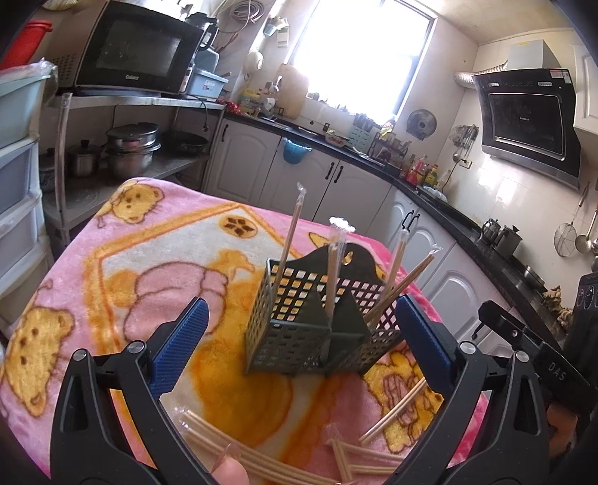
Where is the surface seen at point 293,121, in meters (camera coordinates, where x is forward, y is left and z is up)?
(1.821, 0.041, 1.016)

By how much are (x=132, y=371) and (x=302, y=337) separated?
0.173m

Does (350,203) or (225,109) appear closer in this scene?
(225,109)

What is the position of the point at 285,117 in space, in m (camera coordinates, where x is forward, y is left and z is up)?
(1.791, 0.108, 1.035)

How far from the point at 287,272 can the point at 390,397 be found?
0.799 feet

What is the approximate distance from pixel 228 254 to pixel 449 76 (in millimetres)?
2524

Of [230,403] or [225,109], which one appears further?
[225,109]

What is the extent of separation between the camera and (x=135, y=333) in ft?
0.677

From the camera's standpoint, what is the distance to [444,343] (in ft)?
0.228

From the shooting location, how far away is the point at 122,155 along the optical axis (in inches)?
25.15

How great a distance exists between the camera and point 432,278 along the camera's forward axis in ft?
2.761

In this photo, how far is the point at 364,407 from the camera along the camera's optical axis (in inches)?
9.26

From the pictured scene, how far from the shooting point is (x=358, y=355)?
9.89 inches

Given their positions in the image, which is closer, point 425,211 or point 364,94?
point 425,211

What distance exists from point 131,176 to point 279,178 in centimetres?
97.7

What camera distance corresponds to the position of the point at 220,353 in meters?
0.241

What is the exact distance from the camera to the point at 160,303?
0.259 metres
